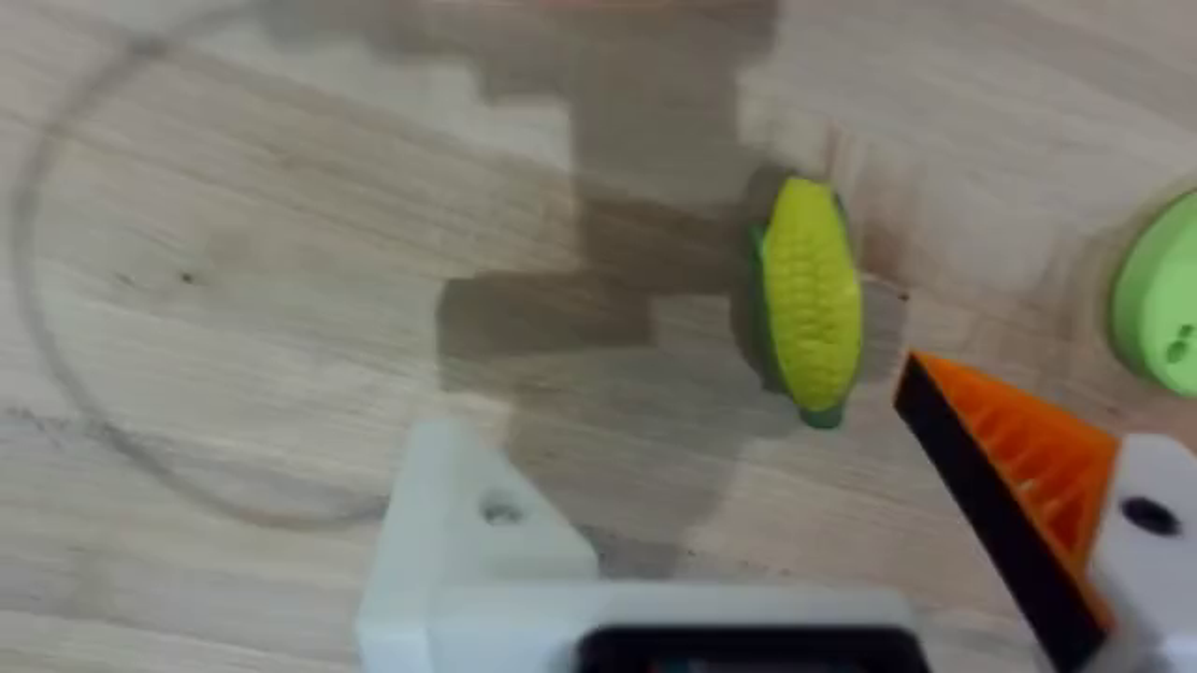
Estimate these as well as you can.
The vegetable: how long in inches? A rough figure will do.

Maybe 4 inches.

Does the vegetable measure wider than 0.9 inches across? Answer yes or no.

Yes

